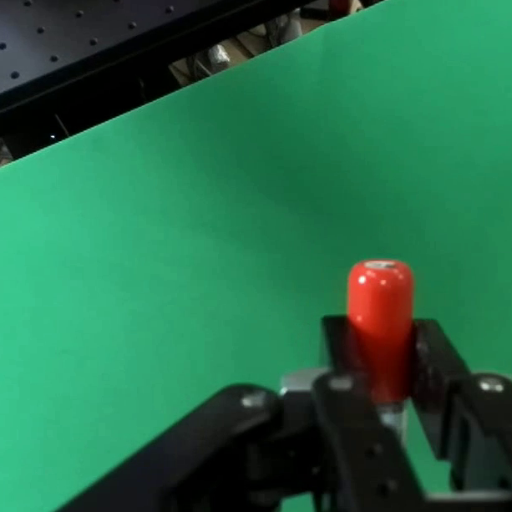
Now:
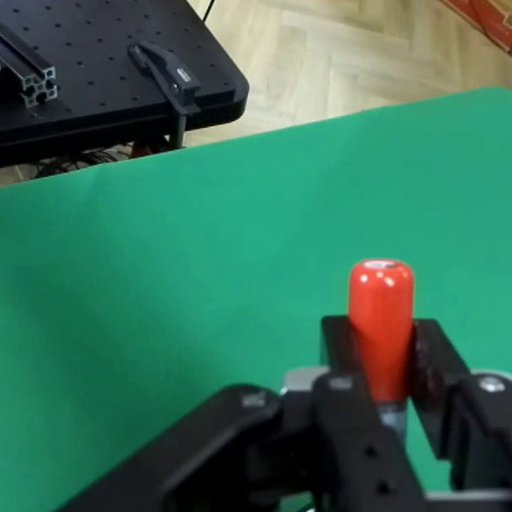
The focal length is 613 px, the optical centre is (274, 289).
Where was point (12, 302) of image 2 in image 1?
[268, 196]
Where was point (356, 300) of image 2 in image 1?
moved
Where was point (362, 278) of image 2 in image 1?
moved
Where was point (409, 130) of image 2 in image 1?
out of view
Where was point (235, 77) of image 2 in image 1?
out of view
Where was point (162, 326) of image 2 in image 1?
[423, 206]
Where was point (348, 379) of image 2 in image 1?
on the gripper
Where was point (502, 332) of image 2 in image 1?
out of view
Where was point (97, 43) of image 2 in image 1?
out of view
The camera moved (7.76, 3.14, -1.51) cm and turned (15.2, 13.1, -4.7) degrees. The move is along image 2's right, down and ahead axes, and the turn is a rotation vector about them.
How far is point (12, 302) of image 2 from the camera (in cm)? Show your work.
Match in image 1: (268, 196)
Lens distortion: small
Corrected for the turn = (268, 196) rotated by (-15.2, -13.1, 4.7) degrees = (126, 354)
Disparity in x = 126 − 12 = 114 px
Pixels from centre = 126 − 274 = -148 px
Depth = (focal length × move right − pixels from centre × move ahead) / disparity = (613 × 7.76 − (-148) × (-1.51)) / 114 = (4756.88 − 223.48) / 114 = 4533.4 / 114 = 39.8 cm
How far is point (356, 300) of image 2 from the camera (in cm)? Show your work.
Match in image 1: it moved, so can't triangulate
Depth by eye ≈ 16.2 cm
